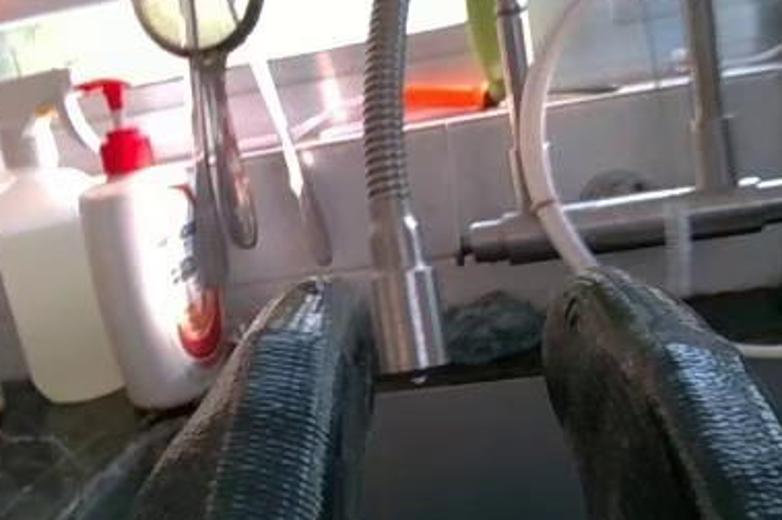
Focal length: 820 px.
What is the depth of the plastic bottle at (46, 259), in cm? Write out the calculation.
Real size: about 19.9 cm
Edge pixels: (20, 78), (68, 401)
Size in the image = sqrt((68 - 20)^2 + (401 - 78)^2) = 327 px
Distance from the camera = focal length * real size / size in the image = 820 * 19.9 / 327 = 49.9 cm
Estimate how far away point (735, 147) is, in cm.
43.8
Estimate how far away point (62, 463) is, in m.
0.43
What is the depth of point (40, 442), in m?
0.46
